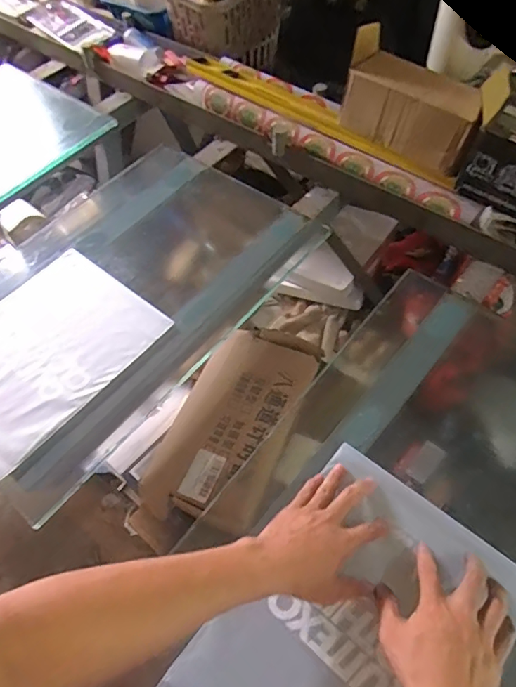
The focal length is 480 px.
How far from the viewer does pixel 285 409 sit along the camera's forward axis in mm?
832

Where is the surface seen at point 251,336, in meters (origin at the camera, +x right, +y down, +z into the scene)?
(-0.013, -0.014, 0.907)

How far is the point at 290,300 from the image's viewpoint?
1.25 metres

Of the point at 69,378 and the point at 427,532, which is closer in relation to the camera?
the point at 427,532

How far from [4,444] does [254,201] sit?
0.55 m

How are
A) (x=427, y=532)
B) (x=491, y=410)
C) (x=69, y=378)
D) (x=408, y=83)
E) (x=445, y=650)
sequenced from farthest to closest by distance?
(x=491, y=410)
(x=408, y=83)
(x=69, y=378)
(x=427, y=532)
(x=445, y=650)

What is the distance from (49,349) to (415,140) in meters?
0.65

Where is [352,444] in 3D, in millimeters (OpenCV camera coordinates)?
(120, 128, 606)

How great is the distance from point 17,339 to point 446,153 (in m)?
0.71

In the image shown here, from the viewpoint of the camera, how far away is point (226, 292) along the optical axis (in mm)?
743

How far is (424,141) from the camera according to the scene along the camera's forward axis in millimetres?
756

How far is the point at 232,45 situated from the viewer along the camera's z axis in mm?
1067

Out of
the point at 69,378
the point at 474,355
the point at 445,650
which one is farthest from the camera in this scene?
the point at 474,355

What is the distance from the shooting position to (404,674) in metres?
0.42

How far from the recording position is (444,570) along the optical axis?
522 mm

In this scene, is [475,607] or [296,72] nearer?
[475,607]

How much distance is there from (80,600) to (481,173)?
72.1cm

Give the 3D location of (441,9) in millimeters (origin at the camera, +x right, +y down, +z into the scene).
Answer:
(285, -519, 744)

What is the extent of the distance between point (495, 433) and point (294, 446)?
0.65 meters

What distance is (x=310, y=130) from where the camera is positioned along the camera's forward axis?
85.8 centimetres

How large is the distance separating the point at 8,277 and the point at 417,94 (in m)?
0.71

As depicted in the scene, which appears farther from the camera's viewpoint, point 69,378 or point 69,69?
point 69,69

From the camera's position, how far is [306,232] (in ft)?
2.68
